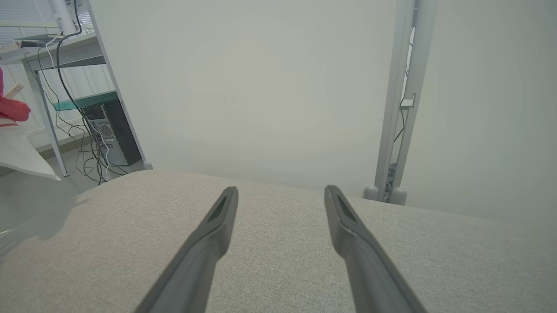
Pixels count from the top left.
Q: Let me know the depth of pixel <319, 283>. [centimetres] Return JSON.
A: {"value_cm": 22.6}
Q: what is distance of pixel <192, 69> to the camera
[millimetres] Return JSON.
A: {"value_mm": 699}
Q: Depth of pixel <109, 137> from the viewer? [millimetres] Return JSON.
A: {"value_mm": 1508}
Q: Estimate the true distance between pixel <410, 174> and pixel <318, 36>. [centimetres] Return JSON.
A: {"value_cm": 44.1}
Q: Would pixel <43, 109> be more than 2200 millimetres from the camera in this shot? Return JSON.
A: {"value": false}
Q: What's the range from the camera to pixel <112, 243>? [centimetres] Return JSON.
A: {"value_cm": 31.1}
